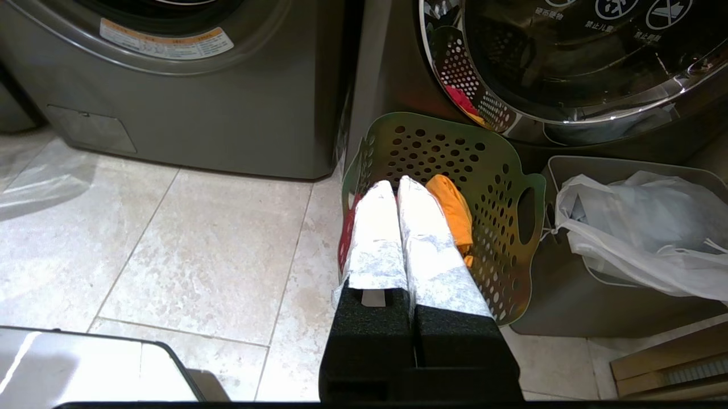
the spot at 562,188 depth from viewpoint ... 58.9cm
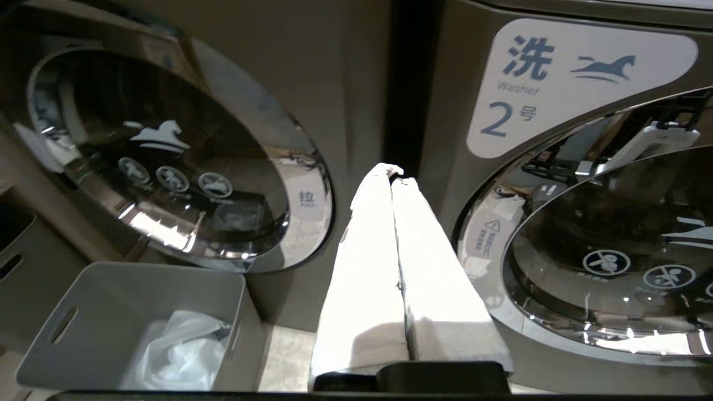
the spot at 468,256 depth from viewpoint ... 52.9cm
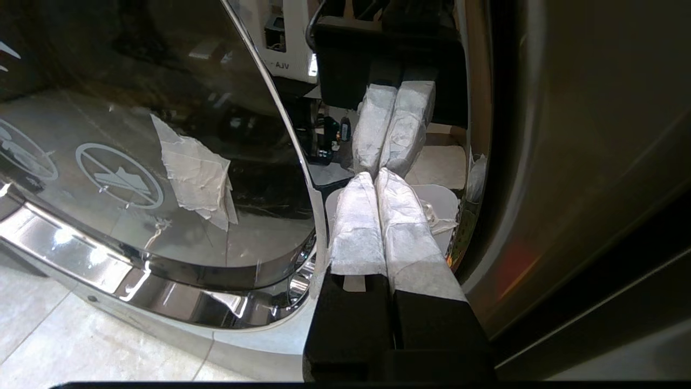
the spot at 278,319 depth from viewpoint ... 29.8cm
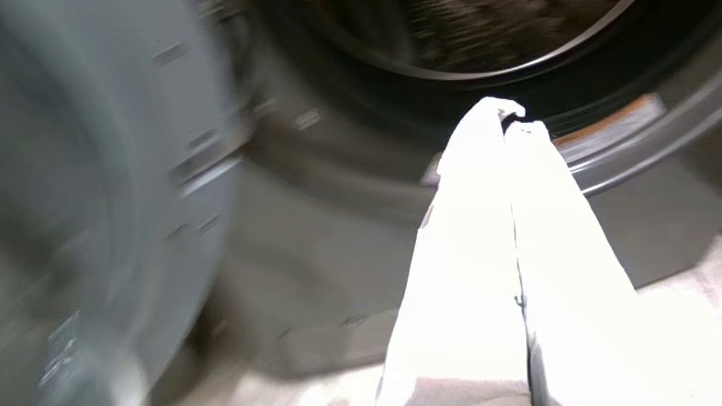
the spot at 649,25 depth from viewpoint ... 54.6cm
